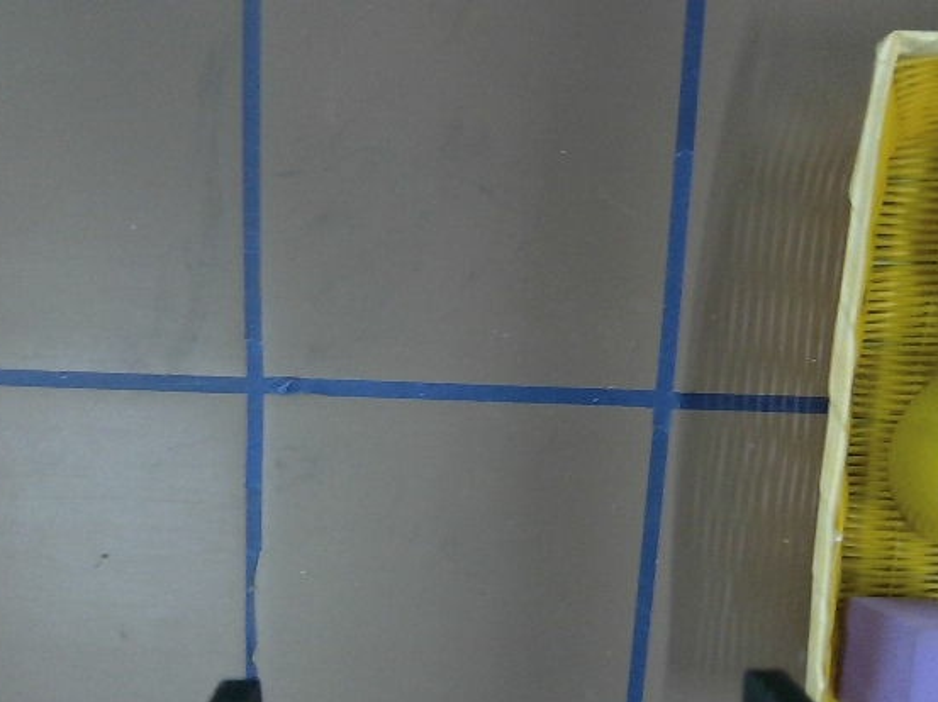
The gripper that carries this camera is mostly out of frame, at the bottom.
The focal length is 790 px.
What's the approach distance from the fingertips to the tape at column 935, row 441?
Roughly 25.4cm.
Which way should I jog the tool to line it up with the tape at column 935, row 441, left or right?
Right.
